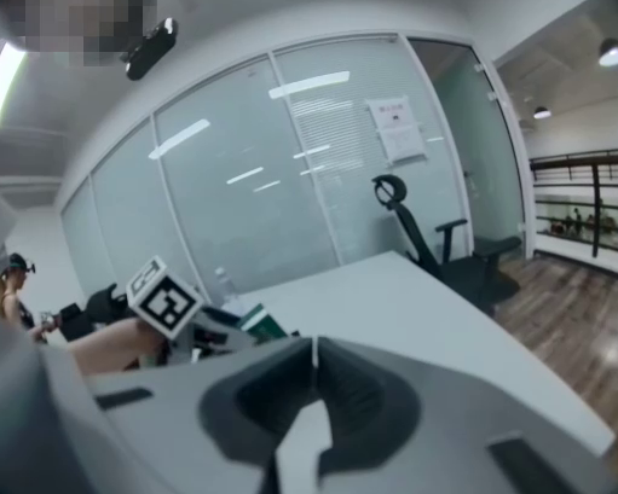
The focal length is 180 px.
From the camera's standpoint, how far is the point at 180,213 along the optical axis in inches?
49.02

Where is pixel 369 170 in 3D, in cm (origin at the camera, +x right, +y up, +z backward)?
(40.4, 51.5, -113.9)

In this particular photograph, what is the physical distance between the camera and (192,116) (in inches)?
43.47

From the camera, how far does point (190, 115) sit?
1.103 metres

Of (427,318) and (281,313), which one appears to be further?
(281,313)

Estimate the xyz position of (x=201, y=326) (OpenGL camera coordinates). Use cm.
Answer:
(-14.7, -10.8, -21.6)

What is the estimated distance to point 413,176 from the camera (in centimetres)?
113.0

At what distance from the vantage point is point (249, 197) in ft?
3.949

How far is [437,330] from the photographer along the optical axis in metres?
0.335

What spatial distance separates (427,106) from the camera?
1.017m

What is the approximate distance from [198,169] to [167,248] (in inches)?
27.25

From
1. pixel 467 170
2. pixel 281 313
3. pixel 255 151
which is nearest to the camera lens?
pixel 281 313

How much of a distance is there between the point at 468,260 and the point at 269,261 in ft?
4.603

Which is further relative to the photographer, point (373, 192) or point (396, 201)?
point (373, 192)

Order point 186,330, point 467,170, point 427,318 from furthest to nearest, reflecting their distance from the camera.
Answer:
point 467,170 → point 427,318 → point 186,330

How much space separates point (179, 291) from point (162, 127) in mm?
1762

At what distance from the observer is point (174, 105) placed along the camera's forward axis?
1.087 m

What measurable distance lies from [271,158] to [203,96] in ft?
2.692

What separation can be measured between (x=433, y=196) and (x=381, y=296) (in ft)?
3.405

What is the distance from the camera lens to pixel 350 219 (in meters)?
1.203

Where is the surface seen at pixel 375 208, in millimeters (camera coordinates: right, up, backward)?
(452, 266, -1183)

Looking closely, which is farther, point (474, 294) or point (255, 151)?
point (255, 151)

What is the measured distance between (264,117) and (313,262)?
1.079 meters
